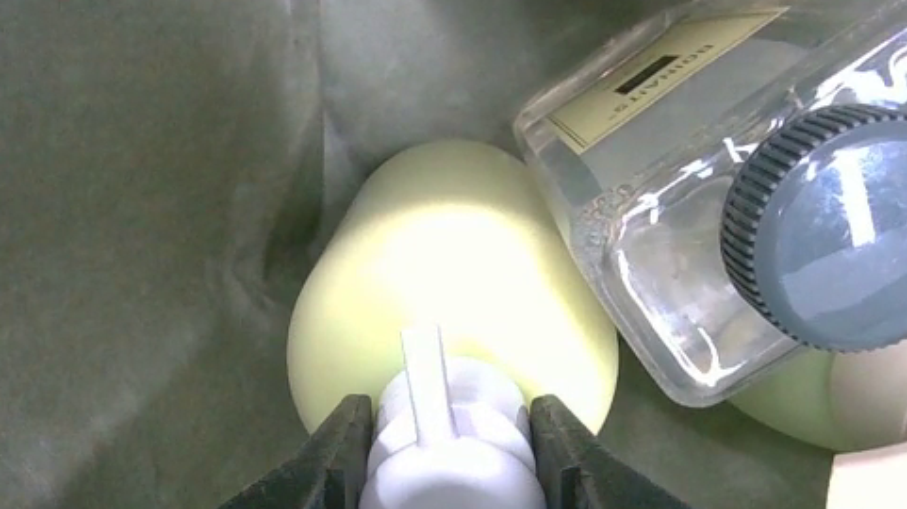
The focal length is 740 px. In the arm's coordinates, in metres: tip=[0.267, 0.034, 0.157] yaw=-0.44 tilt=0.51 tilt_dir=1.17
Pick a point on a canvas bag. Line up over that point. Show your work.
Canvas bag: at (70, 149)
Where the gripper would land: (453, 407)
Offset right in the image ~ -0.059 m
Offset up in the image ~ 0.054 m
Image right, in the arm's axes = (cos(yaw), sin(yaw)) = (cos(-0.44), sin(-0.44)) = (0.905, -0.426)
Image up, in the arm's axes = (-sin(yaw), cos(yaw)) = (0.426, 0.905)
Move = offset right * image right + offset up * image up = -0.059 * (0.905, -0.426) + 0.054 * (0.426, 0.905) = (-0.030, 0.074) m
Goal = tip + move = (0.267, 0.034) + (-0.030, 0.074) = (0.237, 0.108) m
Distance to move = sqrt((-0.030)**2 + 0.074**2) = 0.080 m
Lined up before the move (within 0.02 m)? 0.080 >= 0.02, so no
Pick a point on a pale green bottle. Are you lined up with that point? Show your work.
Pale green bottle: at (457, 281)
Where the gripper would land: (453, 407)
Offset right in the image ~ 0.000 m
Offset up in the image ~ 0.020 m
Image right, in the arm's axes = (cos(yaw), sin(yaw)) = (cos(-0.44), sin(-0.44)) = (0.905, -0.426)
Image up, in the arm's axes = (-sin(yaw), cos(yaw)) = (0.426, 0.905)
Move = offset right * image right + offset up * image up = 0.000 * (0.905, -0.426) + 0.020 * (0.426, 0.905) = (0.009, 0.018) m
Goal = tip + move = (0.267, 0.034) + (0.009, 0.018) = (0.276, 0.052) m
Distance to move = sqrt(0.009**2 + 0.018**2) = 0.02012 m
Lined up (within 0.02 m)? 0.02012 >= 0.02, so no
